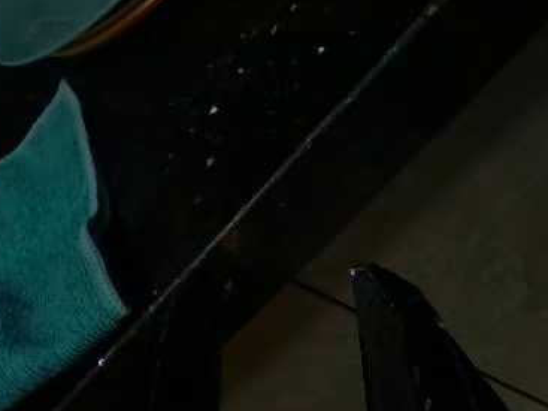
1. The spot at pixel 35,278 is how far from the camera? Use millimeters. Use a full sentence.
The depth at the spot at pixel 35,278 is 236 millimeters.
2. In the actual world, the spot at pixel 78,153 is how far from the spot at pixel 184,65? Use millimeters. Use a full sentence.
As the crow flies, the spot at pixel 78,153 to the spot at pixel 184,65 is 63 millimeters.
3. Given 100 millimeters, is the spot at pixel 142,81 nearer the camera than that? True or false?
False.
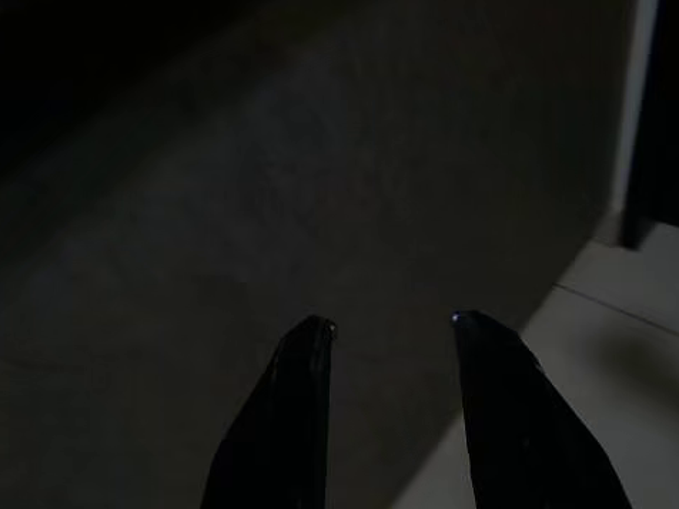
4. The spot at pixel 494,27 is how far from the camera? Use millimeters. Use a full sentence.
The depth at the spot at pixel 494,27 is 532 millimeters.
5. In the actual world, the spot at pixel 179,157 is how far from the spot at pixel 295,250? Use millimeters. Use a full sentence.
As the crow flies, the spot at pixel 179,157 to the spot at pixel 295,250 is 132 millimeters.
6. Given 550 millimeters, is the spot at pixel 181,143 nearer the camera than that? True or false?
True.
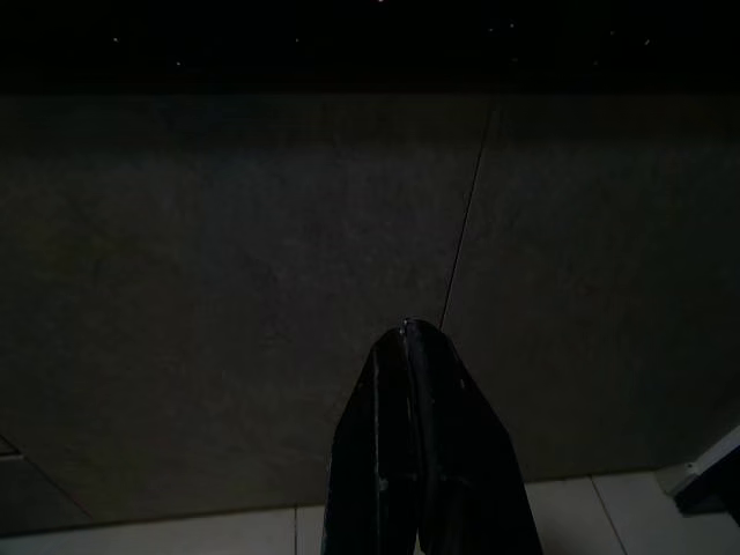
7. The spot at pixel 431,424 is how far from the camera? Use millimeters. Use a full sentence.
The depth at the spot at pixel 431,424 is 72 millimeters.
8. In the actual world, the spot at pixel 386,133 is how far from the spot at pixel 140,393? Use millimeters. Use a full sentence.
As the crow flies, the spot at pixel 386,133 to the spot at pixel 140,393 is 369 millimeters.
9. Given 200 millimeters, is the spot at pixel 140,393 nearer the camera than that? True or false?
False.
